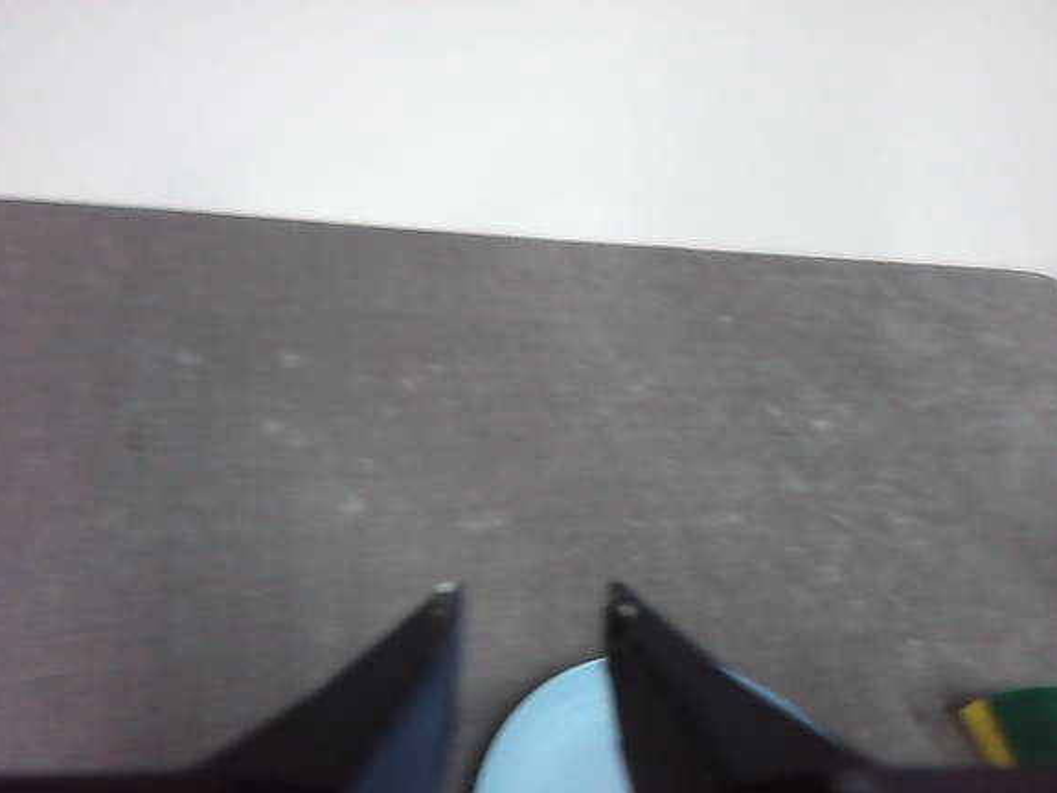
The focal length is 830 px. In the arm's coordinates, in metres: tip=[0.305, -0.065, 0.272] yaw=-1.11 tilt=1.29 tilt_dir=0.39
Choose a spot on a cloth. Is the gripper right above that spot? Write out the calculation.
Cloth: pixel (1034, 727)
Spot straight below the gripper: below the picture
Gap right in the picture ≈ 0.326 m
Gap up in the picture ≈ 0.178 m
Picture right, in the arm's axes = (cos(yaw), sin(yaw)) = (cos(-1.11), sin(-1.11)) = (0.445, -0.896)
Picture up, in the arm's axes = (-sin(yaw), cos(yaw)) = (0.896, 0.445)
Move = gap right × picture right + gap up × picture up = 0.326 × (0.445, -0.896) + 0.178 × (0.896, 0.445) = (0.305, -0.213) m
Target = tip + move = (0.305, -0.065) + (0.305, -0.213) = (0.610, -0.278) m
Distance to move = √(0.305² + (-0.213)²) = 0.372 m
Lined up (within 0.02 m)? 0.372 ≥ 0.02, so no
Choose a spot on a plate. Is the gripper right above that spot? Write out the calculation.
Plate: pixel (548, 782)
Spot straight below the gripper: below the picture
Gap right in the picture ≈ 0.064 m
Gap up in the picture ≈ 0.126 m
Picture right, in the arm's axes = (cos(yaw), sin(yaw)) = (cos(-1.11), sin(-1.11)) = (0.445, -0.896)
Picture up, in the arm's axes = (-sin(yaw), cos(yaw)) = (0.896, 0.445)
Move = gap right × picture right + gap up × picture up = 0.064 × (0.445, -0.896) + 0.126 × (0.896, 0.445) = (0.141, -0.001) m
Target = tip + move = (0.305, -0.065) + (0.141, -0.001) = (0.446, -0.066) m
Distance to move = √(0.141² + (-0.001)²) = 0.141 m
Lined up (within 0.02 m)? 0.141 ≥ 0.02, so no
